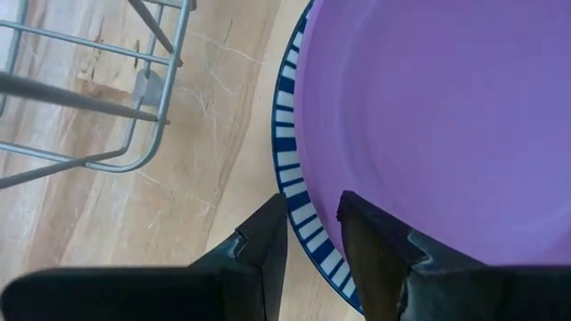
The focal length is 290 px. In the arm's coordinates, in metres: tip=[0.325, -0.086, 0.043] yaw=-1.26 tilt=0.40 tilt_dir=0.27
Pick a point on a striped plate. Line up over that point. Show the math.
Striped plate: pixel (324, 254)
Spot straight below the gripper: (308, 205)
Gap right in the image: about 0.008 m
Gap up in the image: about -0.024 m
Image right, in the arm's axes = (cos(yaw), sin(yaw)) = (cos(-1.26), sin(-1.26)) = (0.306, -0.952)
Image up, in the arm's axes = (-sin(yaw), cos(yaw)) = (0.952, 0.306)
Move = gap right * image right + gap up * image up = 0.008 * (0.306, -0.952) + (-0.024) * (0.952, 0.306) = (-0.020, -0.015) m
Target = tip + move = (0.325, -0.086) + (-0.020, -0.015) = (0.305, -0.101) m
Distance to move = sqrt((-0.020)^2 + (-0.015)^2) = 0.025 m
Lined up to begin with (within 0.02 m)? 0.025 >= 0.02, so no
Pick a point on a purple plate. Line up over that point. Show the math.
Purple plate: pixel (433, 111)
Spot straight below the gripper: (308, 205)
Gap right in the image: about 0.066 m
Gap up in the image: about 0.045 m
Image right, in the arm's axes = (cos(yaw), sin(yaw)) = (cos(-1.26), sin(-1.26)) = (0.306, -0.952)
Image up, in the arm's axes = (-sin(yaw), cos(yaw)) = (0.952, 0.306)
Move = gap right * image right + gap up * image up = 0.066 * (0.306, -0.952) + 0.045 * (0.952, 0.306) = (0.063, -0.049) m
Target = tip + move = (0.325, -0.086) + (0.063, -0.049) = (0.388, -0.135) m
Distance to move = sqrt(0.063^2 + (-0.049)^2) = 0.080 m
Lined up to begin with (within 0.02 m)? 0.080 >= 0.02, so no
